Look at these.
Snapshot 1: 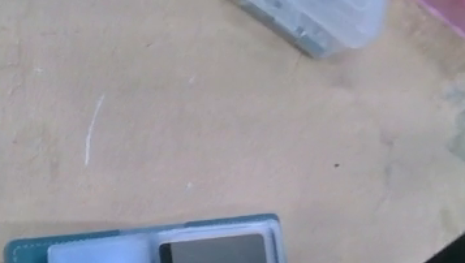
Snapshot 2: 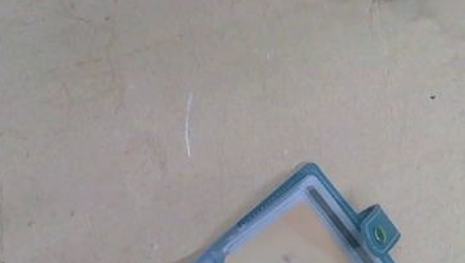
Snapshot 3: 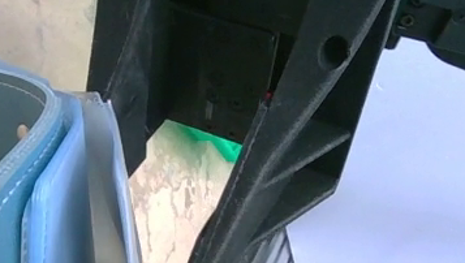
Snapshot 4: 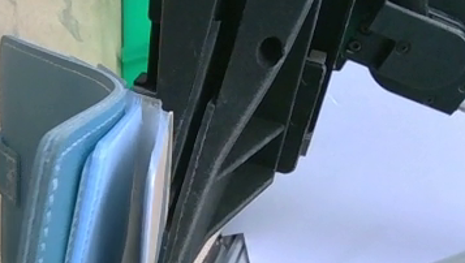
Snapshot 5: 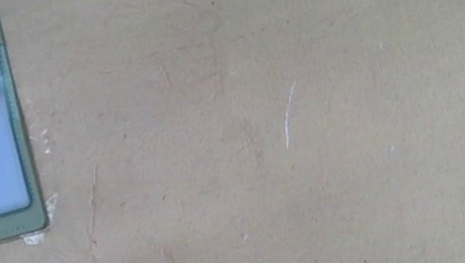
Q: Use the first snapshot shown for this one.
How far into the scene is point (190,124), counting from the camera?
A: roughly 30.4 cm
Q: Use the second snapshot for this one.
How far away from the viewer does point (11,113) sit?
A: roughly 28.9 cm
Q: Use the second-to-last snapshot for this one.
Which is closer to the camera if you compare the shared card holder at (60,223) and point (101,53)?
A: the shared card holder at (60,223)
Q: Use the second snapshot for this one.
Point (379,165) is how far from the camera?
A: roughly 34.8 cm
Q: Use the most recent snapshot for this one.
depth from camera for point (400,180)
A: roughly 31.2 cm
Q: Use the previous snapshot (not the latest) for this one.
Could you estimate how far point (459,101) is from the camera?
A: roughly 30.6 cm
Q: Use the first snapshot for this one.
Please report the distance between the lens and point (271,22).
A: roughly 34.4 cm
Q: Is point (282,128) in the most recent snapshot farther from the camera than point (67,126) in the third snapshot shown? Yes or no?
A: yes
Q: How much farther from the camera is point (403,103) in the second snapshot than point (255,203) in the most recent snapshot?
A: 6.5 cm
